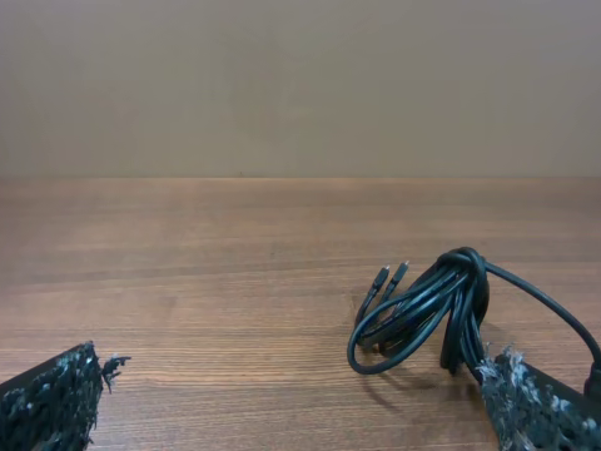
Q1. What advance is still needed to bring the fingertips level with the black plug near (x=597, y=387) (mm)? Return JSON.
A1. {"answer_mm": 128}

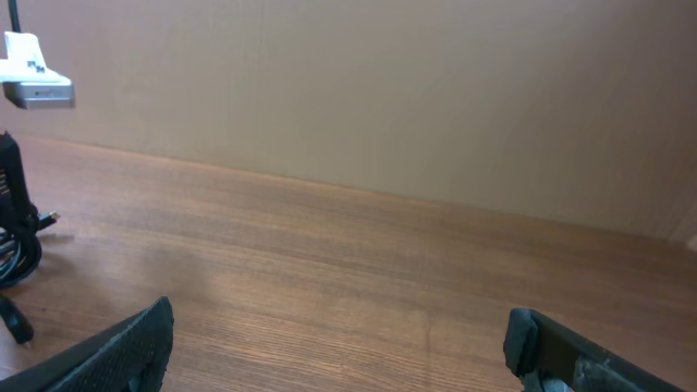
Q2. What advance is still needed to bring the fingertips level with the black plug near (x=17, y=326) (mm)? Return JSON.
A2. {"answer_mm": 132}

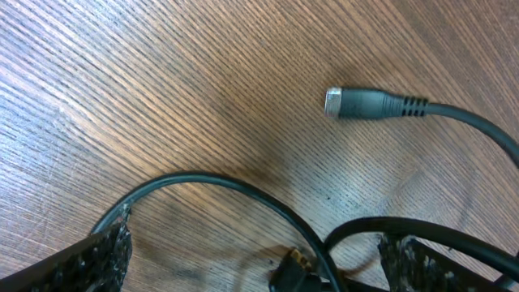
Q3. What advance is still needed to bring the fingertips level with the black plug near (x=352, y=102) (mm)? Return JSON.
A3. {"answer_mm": 58}

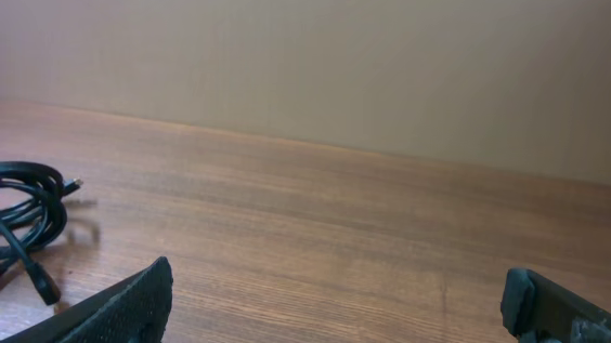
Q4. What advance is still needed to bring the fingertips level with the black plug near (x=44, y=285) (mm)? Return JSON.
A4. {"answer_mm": 140}

